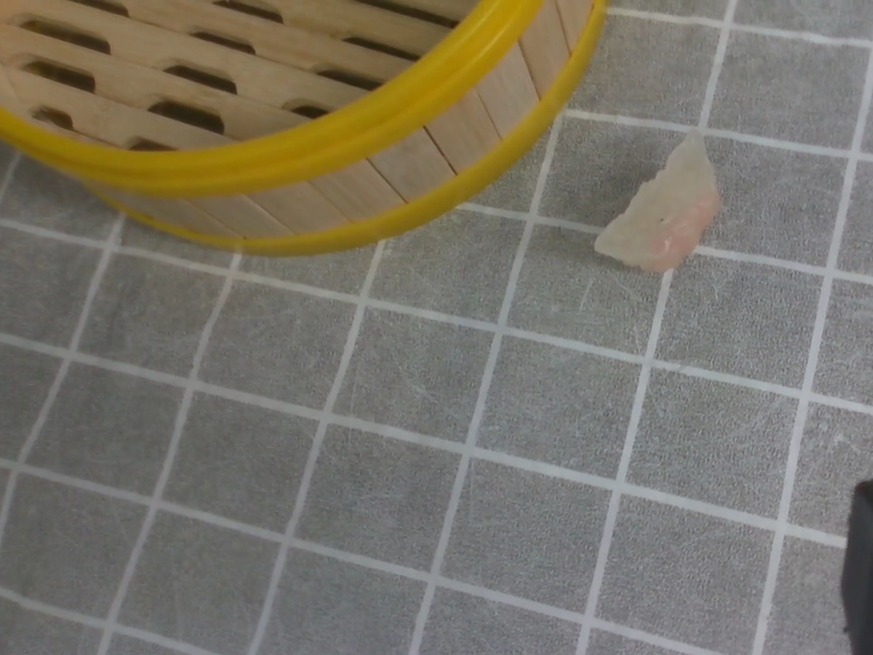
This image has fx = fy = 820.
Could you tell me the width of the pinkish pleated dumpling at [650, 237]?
I'd say 2.4 centimeters.
